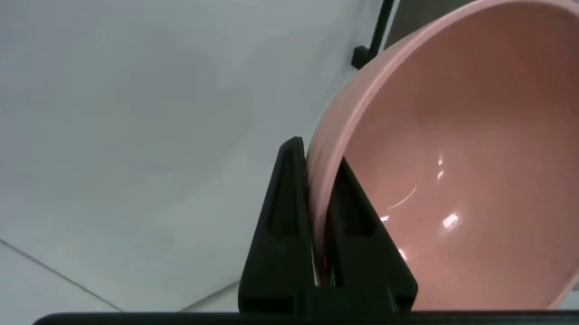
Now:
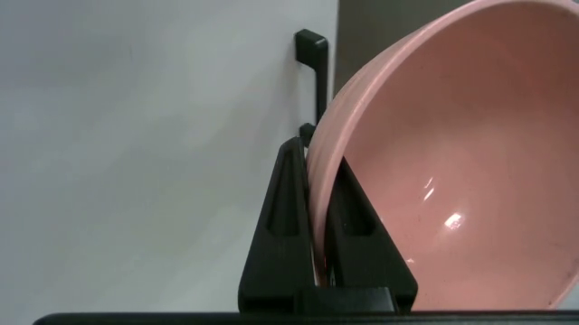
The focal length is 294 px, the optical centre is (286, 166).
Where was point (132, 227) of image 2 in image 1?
[190, 93]
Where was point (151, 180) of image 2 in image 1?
[213, 58]
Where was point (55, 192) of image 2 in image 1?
[151, 40]
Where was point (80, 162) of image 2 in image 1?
[172, 23]
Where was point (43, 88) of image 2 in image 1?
out of view
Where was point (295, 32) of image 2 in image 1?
out of view
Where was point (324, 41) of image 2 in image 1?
out of view
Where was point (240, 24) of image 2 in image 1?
out of view
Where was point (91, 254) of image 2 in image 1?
[159, 104]
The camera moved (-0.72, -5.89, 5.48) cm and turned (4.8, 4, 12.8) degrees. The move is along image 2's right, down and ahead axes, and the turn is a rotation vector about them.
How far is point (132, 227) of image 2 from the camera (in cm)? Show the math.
Match in image 1: (190, 93)
Lens distortion: small
With the camera's turn undone = (190, 93) rotated by (-4.8, -4, -12.8) degrees = (157, 142)
Shift in y = 142 - 227 = -85 px
Pixels from centre = 142 - 166 = -24 px
Depth = (focal length * move down - pixels from centre * move ahead) / shift = (294 * (-5.89) - (-24) * 5.48) / (-85) = (-1731.66 - (-131.52)) / (-85) = -1600.14 / (-85) = 18.8 cm
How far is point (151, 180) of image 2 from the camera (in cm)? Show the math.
Match in image 1: (213, 58)
Lens distortion: small
With the camera's turn undone = (213, 58) rotated by (-4.8, -4, -12.8) degrees = (173, 104)
Shift in y = 104 - 180 = -76 px
Pixels from centre = 104 - 166 = -62 px
Depth = (focal length * move down - pixels from centre * move ahead) / shift = (294 * (-5.89) - (-62) * 5.48) / (-76) = (-1731.66 - (-339.76)) / (-76) = -1391.9 / (-76) = 18.3 cm
